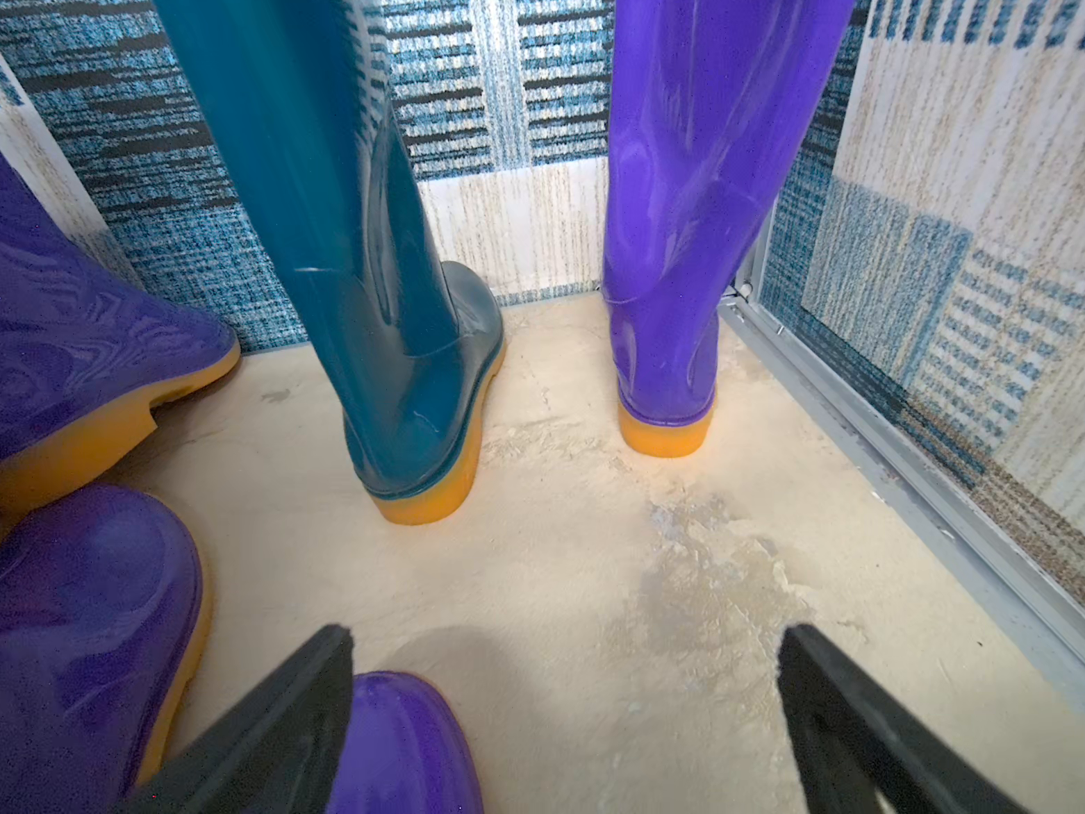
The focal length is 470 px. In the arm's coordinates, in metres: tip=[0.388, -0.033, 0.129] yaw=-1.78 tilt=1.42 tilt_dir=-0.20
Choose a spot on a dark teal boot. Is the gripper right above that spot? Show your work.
Dark teal boot: pixel (368, 268)
Where the gripper would land: below the picture
Offset right in the picture ≈ -0.076 m
Offset up in the picture ≈ 0.128 m
Picture right, in the arm's axes = (cos(yaw), sin(yaw)) = (cos(-1.78), sin(-1.78)) = (-0.208, -0.978)
Picture up, in the arm's axes = (-sin(yaw), cos(yaw)) = (0.978, -0.208)
Move = offset right · picture right + offset up · picture up = -0.076 · (-0.208, -0.978) + 0.128 · (0.978, -0.208) = (0.141, 0.048) m
Goal = tip + move = (0.388, -0.033) + (0.141, 0.048) = (0.529, 0.015) m
Length of the move = √(0.141² + 0.048²) = 0.149 m
Lined up (within 0.02 m)? 0.149 ≥ 0.02, so no
